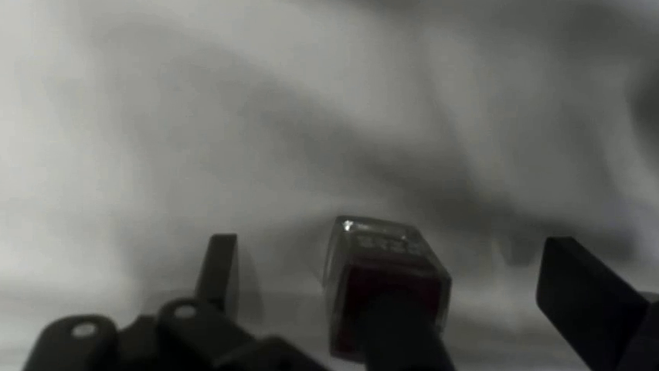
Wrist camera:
Prompt: Which of pixel (x=351, y=352) and pixel (x=79, y=328) is at the front, depth-wise? Answer in a sentence.
Response: That's pixel (x=79, y=328).

Prompt: Any idea how far the upright nail polish bottle near (x=385, y=273) is from pixel (x=486, y=229), in mm? Tell me briefly.
Response: Estimated: 52 millimetres.

Prompt: Measure pixel (x=277, y=286) to pixel (x=79, y=328), straight line. Give it in mm. Tell me briefly.
Response: About 81 millimetres.

Prompt: Quick one: depth of the upright nail polish bottle near (x=385, y=273), in mm? Tell me briefly.
Response: About 138 millimetres.

Prompt: please estimate depth for pixel (x=486, y=229)
Give it in mm. Tell me briefly.
Response: Looks like 177 millimetres.

Prompt: Estimate the camera's range to pixel (x=257, y=30). Give it in mm. Answer in a sentence.
Response: It's roughly 161 millimetres from the lens.

